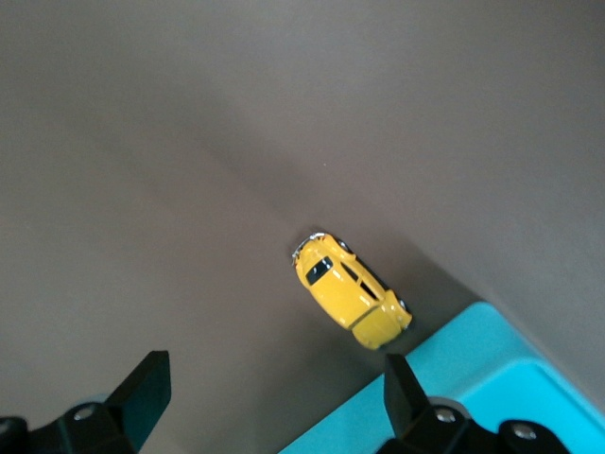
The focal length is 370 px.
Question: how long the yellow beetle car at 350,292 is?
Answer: 4 inches

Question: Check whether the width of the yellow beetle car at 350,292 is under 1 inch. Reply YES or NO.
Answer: NO

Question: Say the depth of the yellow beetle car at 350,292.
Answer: 11 inches

